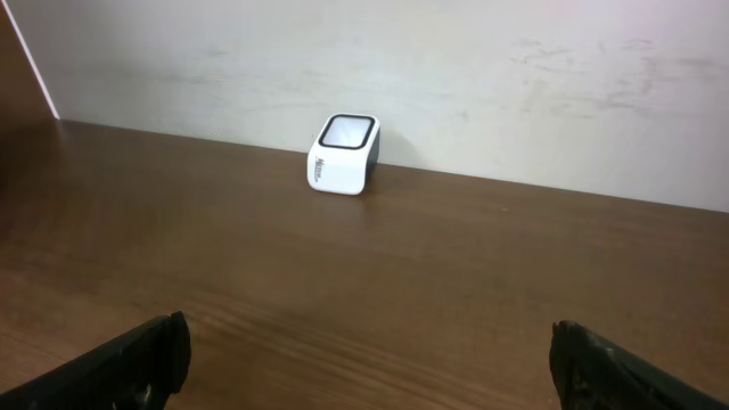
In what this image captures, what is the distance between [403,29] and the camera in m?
0.551

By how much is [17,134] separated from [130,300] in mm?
741

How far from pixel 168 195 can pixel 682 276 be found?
66.0cm

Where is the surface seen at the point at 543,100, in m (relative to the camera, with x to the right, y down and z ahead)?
(0.261, -0.147, 0.526)

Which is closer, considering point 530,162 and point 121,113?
point 530,162

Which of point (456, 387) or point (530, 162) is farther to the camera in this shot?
point (530, 162)

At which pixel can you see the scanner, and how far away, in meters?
[345, 154], 0.534 meters

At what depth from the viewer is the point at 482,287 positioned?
0.373 metres

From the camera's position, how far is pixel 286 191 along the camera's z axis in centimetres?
56.3

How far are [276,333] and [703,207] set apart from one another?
598mm

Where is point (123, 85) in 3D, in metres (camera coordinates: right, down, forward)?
(-0.518, -0.257, 0.798)

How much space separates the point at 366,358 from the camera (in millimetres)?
298

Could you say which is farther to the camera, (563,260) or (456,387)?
(563,260)

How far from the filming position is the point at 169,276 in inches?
15.28

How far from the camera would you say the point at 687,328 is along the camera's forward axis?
32.5cm

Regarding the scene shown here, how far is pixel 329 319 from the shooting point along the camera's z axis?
33.6 cm

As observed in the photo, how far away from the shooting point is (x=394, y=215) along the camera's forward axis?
19.69 inches

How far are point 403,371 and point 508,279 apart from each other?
0.163 m
